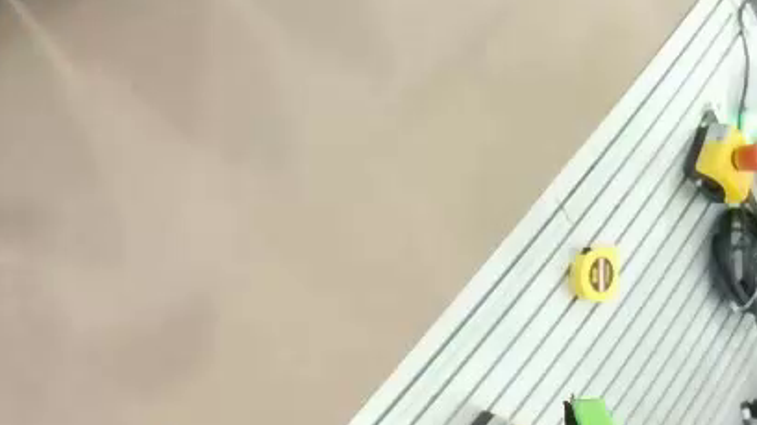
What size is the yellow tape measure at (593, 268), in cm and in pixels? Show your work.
Real size ≈ 5.7 cm
Endpoints: (593, 248), (593, 300)
Apparent size = 300 - 248 = 52 px
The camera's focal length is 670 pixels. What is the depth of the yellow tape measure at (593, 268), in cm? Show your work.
Depth = focal length * real size / apparent size = 670 * 5.7 / 52 = 73.4 cm
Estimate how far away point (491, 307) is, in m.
0.669
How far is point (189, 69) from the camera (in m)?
0.387
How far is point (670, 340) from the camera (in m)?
0.810
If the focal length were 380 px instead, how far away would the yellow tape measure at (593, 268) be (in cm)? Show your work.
Depth = focal length * real size / apparent size = 380 * 5.7 / 52 = 41.7 cm
